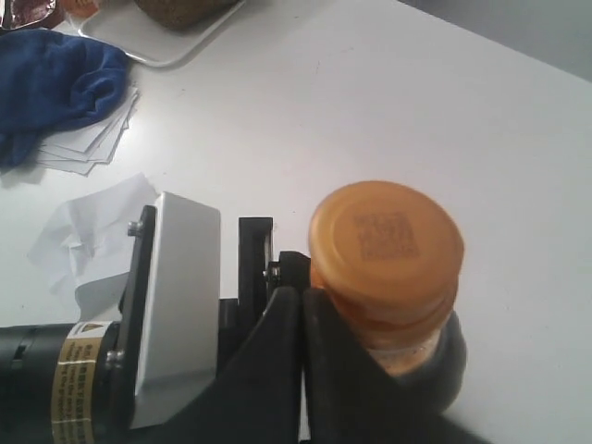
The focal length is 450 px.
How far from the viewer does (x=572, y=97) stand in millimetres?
453

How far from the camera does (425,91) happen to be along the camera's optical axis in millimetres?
480

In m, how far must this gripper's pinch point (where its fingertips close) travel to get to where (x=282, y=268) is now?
0.103

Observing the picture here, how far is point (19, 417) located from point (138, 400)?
0.257 ft

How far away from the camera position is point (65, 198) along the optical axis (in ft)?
1.409

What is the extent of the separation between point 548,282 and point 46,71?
0.515 m

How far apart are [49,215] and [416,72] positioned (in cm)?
39.4

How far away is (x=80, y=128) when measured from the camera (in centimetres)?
47.6

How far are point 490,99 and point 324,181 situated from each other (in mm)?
197

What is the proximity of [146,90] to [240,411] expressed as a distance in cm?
49.7

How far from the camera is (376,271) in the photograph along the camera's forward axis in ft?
0.369

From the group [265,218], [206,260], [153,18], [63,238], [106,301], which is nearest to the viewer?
[206,260]

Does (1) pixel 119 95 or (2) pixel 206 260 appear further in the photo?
(1) pixel 119 95

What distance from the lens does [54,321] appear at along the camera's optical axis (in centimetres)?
35.5

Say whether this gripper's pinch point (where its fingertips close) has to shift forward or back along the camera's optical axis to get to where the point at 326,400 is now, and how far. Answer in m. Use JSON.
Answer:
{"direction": "back", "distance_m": 0.051}

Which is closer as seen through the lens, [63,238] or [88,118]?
[63,238]

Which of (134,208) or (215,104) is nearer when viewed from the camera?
(134,208)

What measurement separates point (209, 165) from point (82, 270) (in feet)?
0.479

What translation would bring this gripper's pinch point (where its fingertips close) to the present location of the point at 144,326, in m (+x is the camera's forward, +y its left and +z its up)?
(0.012, 0.043, -0.004)

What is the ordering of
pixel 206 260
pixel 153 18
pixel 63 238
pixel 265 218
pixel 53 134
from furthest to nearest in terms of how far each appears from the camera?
pixel 153 18
pixel 53 134
pixel 63 238
pixel 265 218
pixel 206 260

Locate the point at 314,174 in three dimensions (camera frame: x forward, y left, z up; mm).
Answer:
(421, -19, 26)

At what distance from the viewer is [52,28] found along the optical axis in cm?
60.7

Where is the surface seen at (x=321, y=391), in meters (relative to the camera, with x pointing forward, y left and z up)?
(0.073, -0.004, -0.030)

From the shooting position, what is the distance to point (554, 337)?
1.065ft

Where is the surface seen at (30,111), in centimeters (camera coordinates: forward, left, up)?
(46.8, 26.9, 9.3)

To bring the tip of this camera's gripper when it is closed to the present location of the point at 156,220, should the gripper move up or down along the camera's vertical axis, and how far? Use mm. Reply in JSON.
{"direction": "up", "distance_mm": 26}

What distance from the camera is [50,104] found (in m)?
0.476
